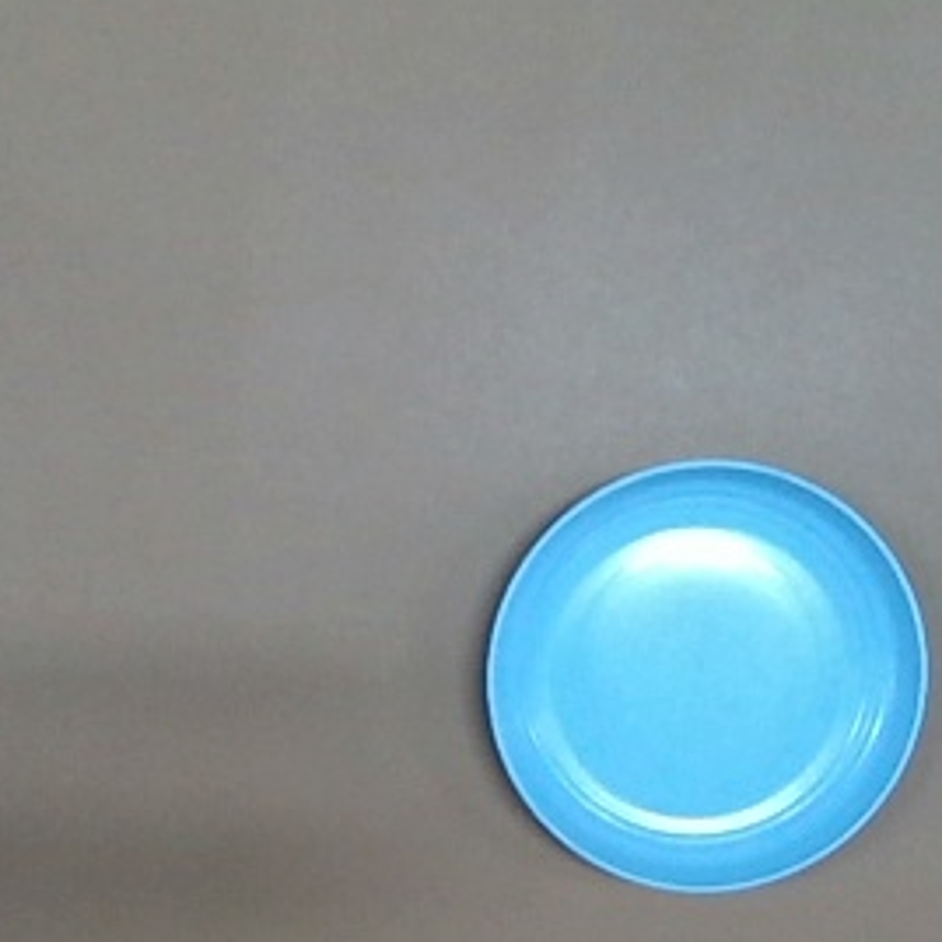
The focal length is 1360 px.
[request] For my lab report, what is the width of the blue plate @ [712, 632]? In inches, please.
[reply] 7.7
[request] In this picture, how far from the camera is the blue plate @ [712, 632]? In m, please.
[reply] 0.622
